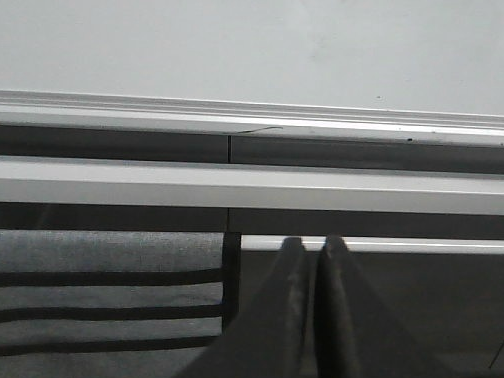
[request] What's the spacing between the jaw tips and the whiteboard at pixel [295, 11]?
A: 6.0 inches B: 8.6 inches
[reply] A
